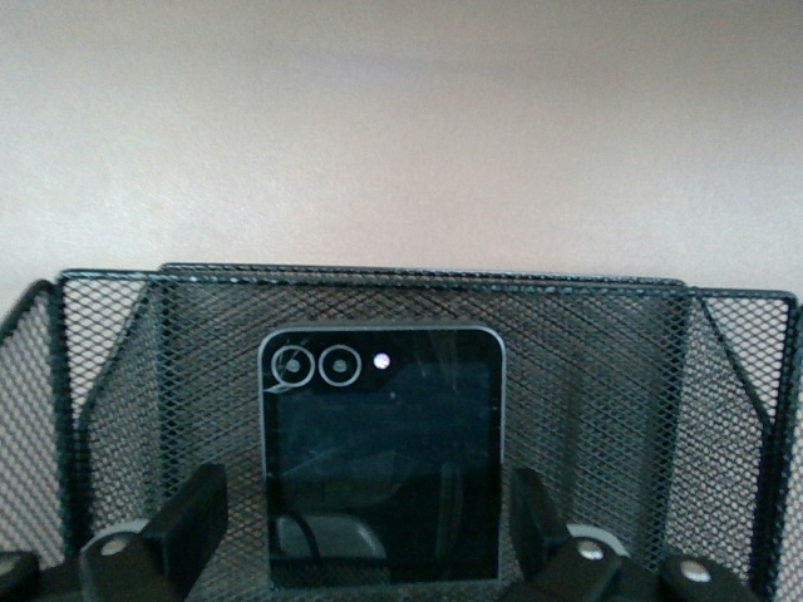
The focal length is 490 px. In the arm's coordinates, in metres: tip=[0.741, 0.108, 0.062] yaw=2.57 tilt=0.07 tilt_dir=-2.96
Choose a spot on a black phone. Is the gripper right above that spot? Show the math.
Black phone: pixel (383, 414)
Spot straight below the gripper: (372, 479)
Offset right in the image ~ 0.003 m
Offset up in the image ~ 0.028 m
Image right, in the arm's axes = (cos(yaw), sin(yaw)) = (cos(2.57), sin(2.57)) = (-0.841, 0.541)
Image up, in the arm's axes = (-sin(yaw), cos(yaw)) = (-0.541, -0.841)
Move = offset right * image right + offset up * image up = 0.003 * (-0.841, 0.541) + 0.028 * (-0.541, -0.841) = (-0.018, -0.022) m
Target = tip + move = (0.741, 0.108) + (-0.018, -0.022) = (0.723, 0.086) m
Length of the move = sqrt((-0.018)**2 + (-0.022)**2) = 0.028 m
Lined up (within 0.02 m)? 0.028 >= 0.02, so no
